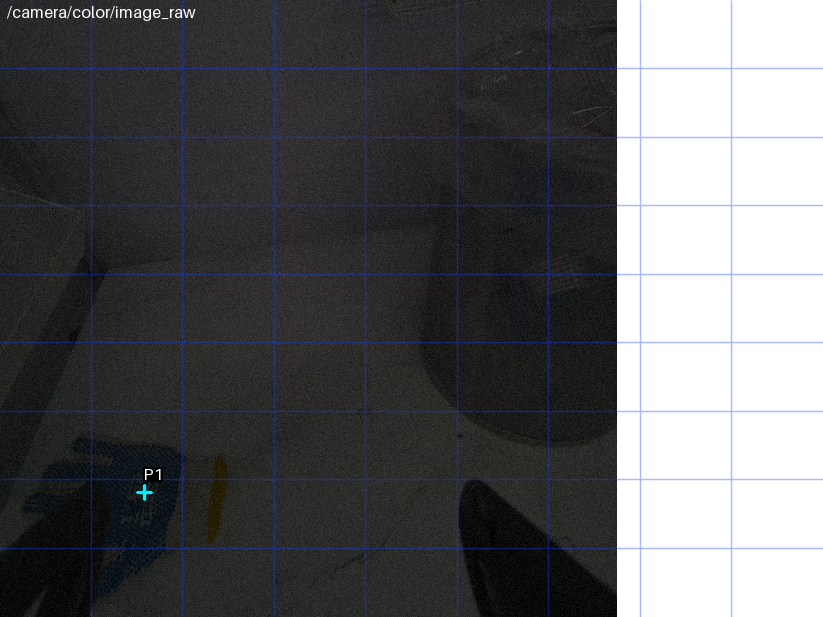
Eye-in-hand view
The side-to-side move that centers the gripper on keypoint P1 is 14.8 cm to the left.
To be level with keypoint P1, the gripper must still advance 18.6 cm.
